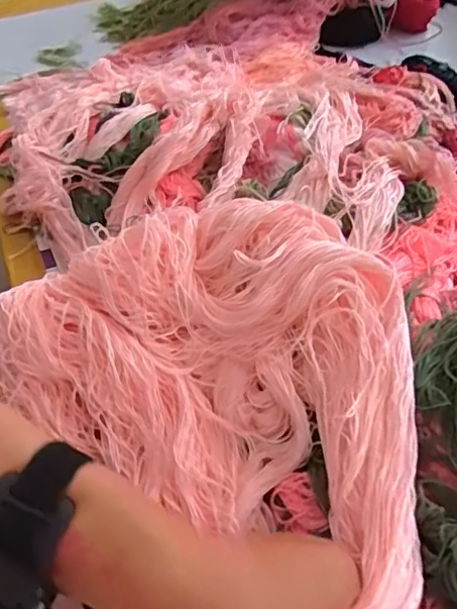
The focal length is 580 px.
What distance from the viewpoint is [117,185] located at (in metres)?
0.499

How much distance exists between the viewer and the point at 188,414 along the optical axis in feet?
1.189

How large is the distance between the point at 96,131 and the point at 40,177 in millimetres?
75

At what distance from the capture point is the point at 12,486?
24.0 centimetres

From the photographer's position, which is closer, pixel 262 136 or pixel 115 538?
pixel 115 538

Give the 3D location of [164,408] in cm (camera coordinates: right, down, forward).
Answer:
(-4.1, 6.7, 37.2)

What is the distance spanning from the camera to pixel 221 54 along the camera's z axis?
67.2 cm

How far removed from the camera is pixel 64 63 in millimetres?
736

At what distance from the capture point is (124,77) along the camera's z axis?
634 mm

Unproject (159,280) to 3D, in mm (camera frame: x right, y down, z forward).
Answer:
(-47, -16, 387)

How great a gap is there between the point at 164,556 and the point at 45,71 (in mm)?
675

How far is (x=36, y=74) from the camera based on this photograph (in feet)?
2.305

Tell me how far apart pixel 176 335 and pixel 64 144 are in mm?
251

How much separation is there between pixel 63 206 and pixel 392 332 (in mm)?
301

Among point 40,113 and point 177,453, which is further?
point 40,113

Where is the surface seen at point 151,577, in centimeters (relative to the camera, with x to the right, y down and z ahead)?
(-3.1, 10.9, 23.2)

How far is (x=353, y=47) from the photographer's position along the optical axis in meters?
0.757

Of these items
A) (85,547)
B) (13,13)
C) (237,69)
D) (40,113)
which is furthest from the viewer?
(13,13)

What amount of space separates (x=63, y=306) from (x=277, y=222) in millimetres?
157

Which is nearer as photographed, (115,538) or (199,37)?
(115,538)

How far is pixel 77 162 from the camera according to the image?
0.516 meters

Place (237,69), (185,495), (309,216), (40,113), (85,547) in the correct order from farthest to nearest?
(237,69)
(40,113)
(309,216)
(185,495)
(85,547)

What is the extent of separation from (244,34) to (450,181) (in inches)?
14.56
